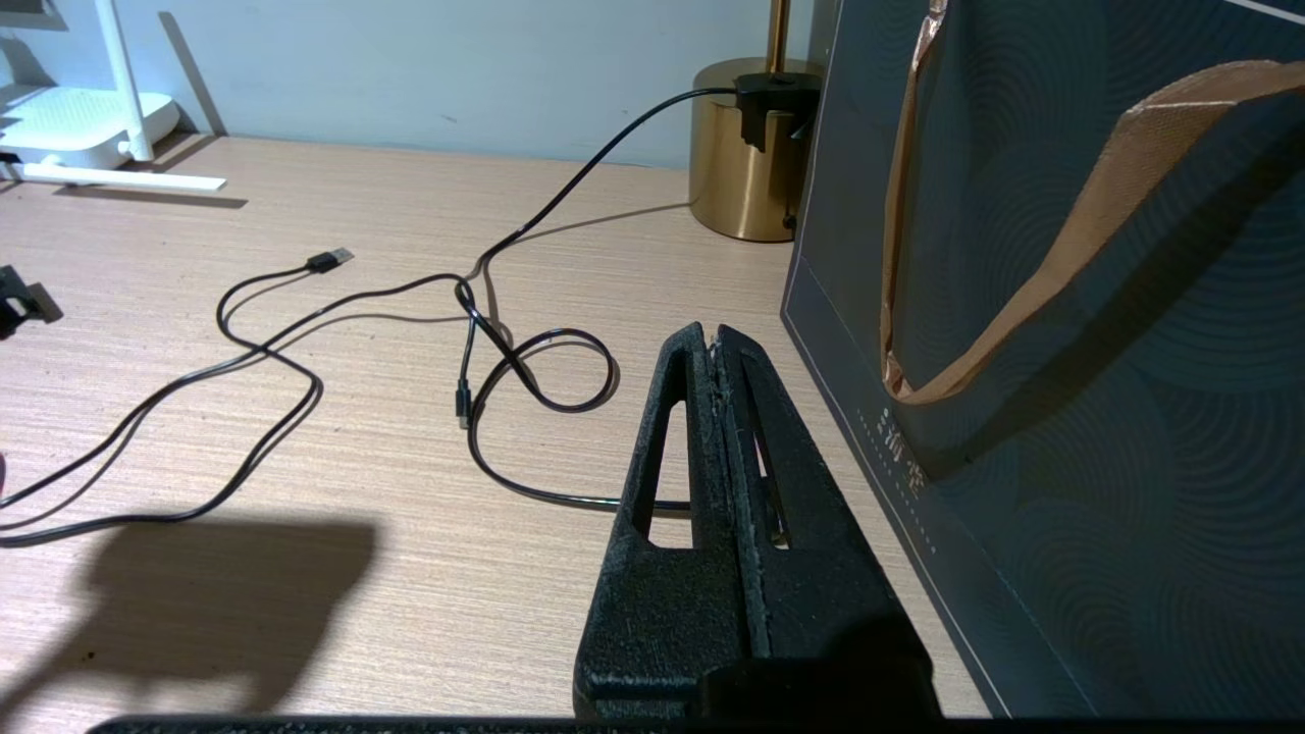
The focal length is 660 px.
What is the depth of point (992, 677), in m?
0.270
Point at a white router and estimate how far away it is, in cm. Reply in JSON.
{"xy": [79, 130], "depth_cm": 56.5}
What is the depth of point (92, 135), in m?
0.559
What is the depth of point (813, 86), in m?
0.448
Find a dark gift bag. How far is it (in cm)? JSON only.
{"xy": [1031, 236], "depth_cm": 21.4}
